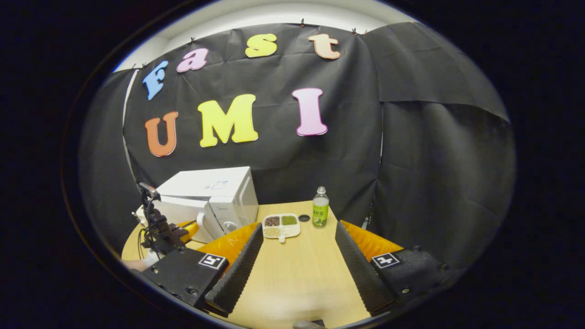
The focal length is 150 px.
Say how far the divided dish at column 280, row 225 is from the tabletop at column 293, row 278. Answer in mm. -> 284 millimeters
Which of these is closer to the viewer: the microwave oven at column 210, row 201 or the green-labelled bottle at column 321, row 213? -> the microwave oven
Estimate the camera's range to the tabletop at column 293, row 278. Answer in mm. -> 328 millimeters
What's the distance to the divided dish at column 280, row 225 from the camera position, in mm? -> 587 millimeters
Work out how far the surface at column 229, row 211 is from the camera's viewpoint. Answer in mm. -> 393 millimeters
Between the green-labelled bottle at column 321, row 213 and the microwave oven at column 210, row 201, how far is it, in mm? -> 392 millimeters
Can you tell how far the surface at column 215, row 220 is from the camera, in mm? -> 397 millimeters
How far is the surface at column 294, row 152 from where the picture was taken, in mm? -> 811 millimeters
